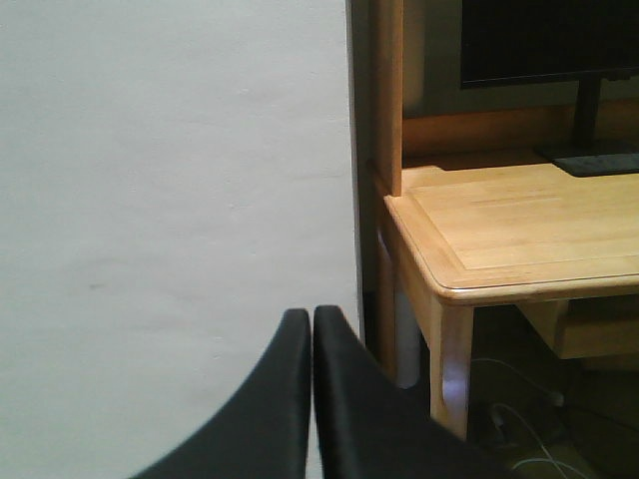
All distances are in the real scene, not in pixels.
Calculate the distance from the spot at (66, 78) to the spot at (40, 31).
69 millimetres
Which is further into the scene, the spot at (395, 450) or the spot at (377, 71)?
the spot at (377, 71)
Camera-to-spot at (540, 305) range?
609 millimetres
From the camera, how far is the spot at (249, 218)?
819 millimetres
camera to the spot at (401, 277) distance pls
749 millimetres
